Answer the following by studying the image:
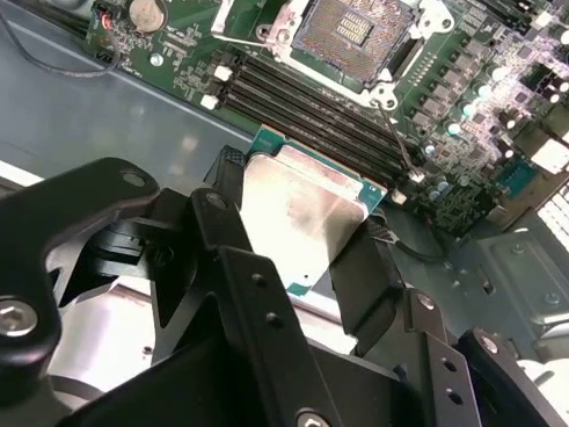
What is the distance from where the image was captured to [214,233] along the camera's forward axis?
0.102 metres

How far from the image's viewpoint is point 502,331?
256 mm

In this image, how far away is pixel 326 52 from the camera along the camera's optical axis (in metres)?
0.286

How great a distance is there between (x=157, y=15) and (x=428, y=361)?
0.823 ft

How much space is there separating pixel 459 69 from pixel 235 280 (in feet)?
0.847

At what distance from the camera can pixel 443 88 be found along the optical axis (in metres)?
0.296

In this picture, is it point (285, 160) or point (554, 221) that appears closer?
point (285, 160)

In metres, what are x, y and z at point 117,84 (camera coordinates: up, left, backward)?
(0.080, 0.103, -0.281)

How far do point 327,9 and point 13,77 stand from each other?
0.584 ft

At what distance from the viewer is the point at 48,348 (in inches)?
2.40

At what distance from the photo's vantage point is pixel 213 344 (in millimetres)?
80

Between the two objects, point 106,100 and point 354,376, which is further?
point 106,100

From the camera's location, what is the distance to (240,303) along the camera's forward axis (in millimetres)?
80

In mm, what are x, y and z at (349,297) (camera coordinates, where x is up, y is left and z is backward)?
(-27, -21, -147)

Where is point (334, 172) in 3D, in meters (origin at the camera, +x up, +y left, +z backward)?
(0.013, -0.016, -0.147)

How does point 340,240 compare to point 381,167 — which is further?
point 381,167

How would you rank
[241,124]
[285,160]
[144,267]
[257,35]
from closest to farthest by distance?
[144,267], [285,160], [257,35], [241,124]

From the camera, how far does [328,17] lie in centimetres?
27.5

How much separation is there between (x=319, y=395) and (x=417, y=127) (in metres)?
0.275

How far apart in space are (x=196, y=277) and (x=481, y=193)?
0.973ft

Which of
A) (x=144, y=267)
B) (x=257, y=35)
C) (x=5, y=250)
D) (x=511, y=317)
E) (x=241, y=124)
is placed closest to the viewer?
(x=5, y=250)

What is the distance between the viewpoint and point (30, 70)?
0.249 meters

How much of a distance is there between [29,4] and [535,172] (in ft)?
1.149
